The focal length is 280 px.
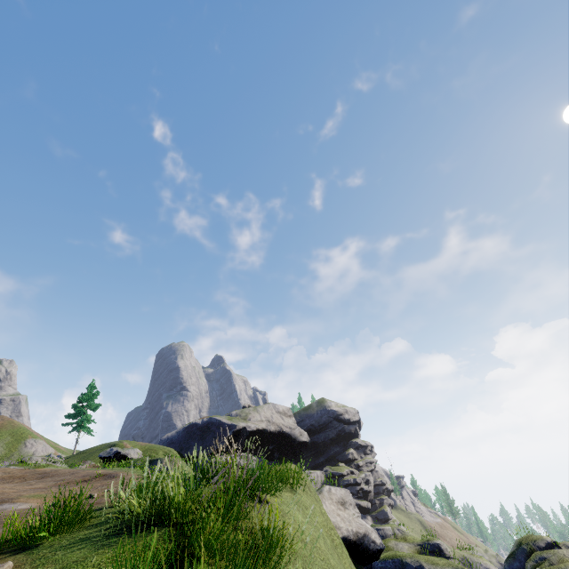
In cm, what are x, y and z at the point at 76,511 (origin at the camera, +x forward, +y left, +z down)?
(536, 391, 428)

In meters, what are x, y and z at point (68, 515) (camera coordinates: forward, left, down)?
(4.81, 3.66, 3.90)

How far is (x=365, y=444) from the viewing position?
6619cm

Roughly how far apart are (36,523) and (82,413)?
148 feet

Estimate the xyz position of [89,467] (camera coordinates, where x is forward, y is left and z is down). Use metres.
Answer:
(33.16, 22.74, 21.29)

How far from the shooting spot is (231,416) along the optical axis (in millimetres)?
54500

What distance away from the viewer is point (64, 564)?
360 cm

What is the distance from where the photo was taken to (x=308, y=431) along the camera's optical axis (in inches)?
2466

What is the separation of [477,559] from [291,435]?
4108 cm

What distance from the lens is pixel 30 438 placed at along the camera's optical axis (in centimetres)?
4962

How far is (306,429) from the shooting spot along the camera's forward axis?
62.7m

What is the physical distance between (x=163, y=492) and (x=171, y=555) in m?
1.45

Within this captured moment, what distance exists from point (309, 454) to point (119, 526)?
6626cm

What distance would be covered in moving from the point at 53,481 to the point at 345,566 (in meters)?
16.2

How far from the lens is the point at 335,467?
55.9m

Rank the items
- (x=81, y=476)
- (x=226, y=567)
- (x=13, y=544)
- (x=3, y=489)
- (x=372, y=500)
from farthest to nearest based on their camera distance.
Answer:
1. (x=372, y=500)
2. (x=81, y=476)
3. (x=3, y=489)
4. (x=13, y=544)
5. (x=226, y=567)

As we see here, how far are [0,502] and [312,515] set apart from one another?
10.4 meters

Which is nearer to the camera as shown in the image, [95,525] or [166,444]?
[95,525]

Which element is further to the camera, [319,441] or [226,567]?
[319,441]

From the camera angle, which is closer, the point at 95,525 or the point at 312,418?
the point at 95,525

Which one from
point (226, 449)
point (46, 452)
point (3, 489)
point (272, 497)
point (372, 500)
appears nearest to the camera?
point (272, 497)

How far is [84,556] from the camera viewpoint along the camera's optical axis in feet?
12.3

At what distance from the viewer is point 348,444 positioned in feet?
210
